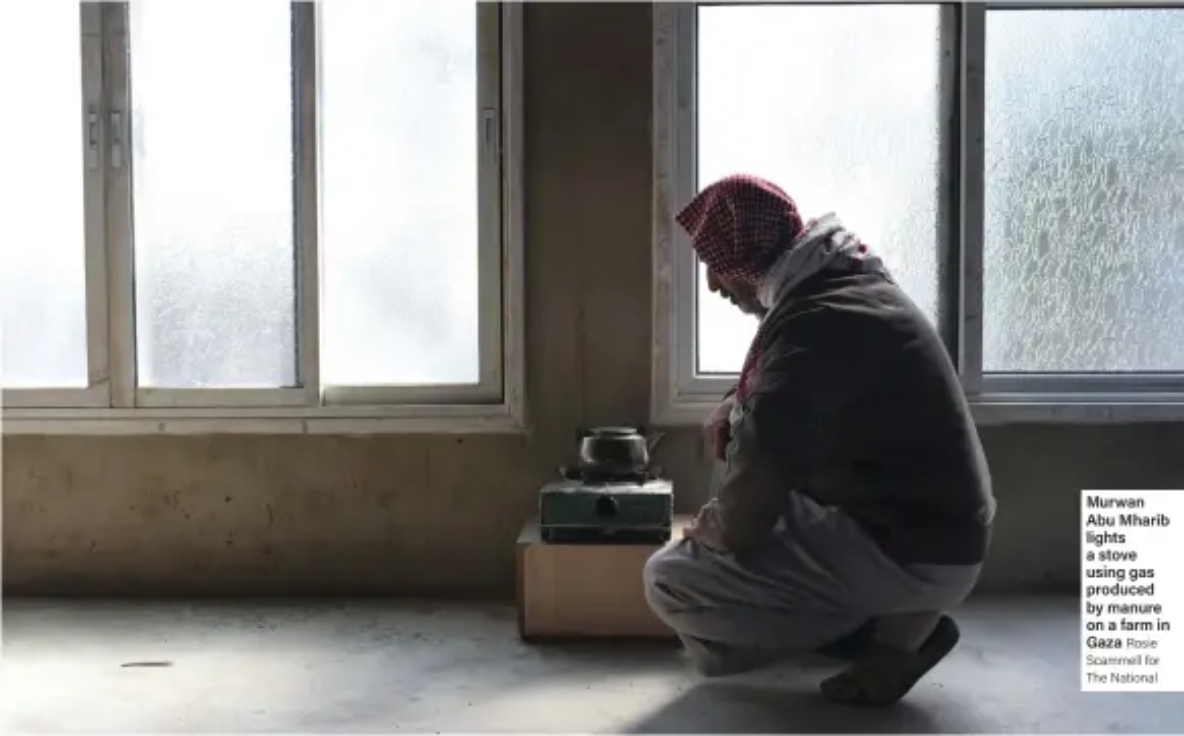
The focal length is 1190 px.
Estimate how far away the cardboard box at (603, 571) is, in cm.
269.7
